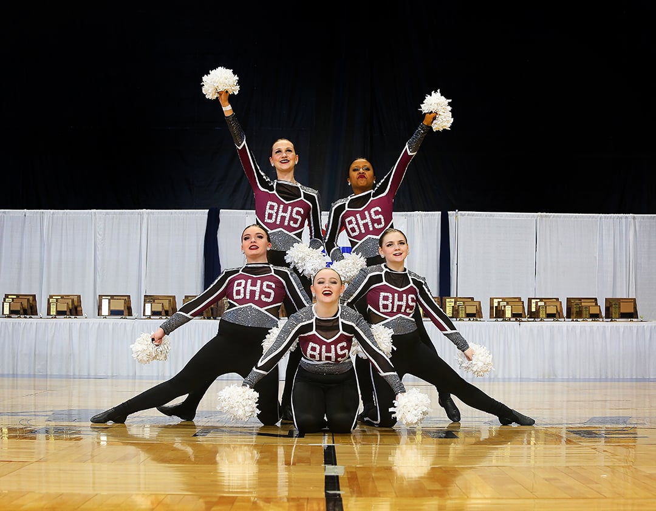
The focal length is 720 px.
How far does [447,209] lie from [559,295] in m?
1.97

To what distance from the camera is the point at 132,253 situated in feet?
33.0

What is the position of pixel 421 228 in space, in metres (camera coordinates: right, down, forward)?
(1.29, -0.37, 9.92)

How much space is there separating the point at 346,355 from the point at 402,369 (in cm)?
47

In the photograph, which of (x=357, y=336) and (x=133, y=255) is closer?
(x=357, y=336)

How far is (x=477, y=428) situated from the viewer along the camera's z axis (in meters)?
4.38

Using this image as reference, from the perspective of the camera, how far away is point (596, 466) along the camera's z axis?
3119 millimetres

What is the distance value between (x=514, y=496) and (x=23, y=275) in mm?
9043

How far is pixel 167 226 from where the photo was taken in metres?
10.1

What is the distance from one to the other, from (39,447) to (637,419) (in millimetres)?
3748

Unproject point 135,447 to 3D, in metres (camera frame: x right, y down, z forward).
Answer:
(-0.94, 0.94, 3.52)

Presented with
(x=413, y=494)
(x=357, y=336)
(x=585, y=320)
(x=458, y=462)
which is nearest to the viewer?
(x=413, y=494)

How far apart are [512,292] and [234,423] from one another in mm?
6252

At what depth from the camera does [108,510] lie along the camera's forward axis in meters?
2.29

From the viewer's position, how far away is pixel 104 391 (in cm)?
632

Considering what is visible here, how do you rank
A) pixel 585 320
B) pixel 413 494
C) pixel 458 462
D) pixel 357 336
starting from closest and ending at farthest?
pixel 413 494, pixel 458 462, pixel 357 336, pixel 585 320

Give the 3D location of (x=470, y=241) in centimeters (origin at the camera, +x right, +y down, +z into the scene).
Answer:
(196, -20, 990)

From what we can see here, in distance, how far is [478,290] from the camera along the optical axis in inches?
391

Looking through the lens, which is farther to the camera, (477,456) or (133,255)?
(133,255)

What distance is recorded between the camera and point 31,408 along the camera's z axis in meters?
5.09

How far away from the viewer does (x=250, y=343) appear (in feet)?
14.7

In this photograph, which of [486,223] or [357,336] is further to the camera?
[486,223]

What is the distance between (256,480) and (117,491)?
519 millimetres
